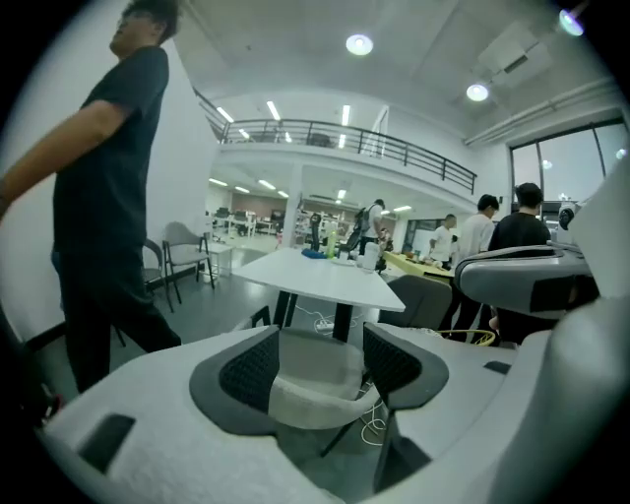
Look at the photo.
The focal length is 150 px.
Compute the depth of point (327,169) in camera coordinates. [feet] 11.6 feet
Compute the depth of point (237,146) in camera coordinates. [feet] 10.7 feet
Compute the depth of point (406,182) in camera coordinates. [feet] 10.7 feet
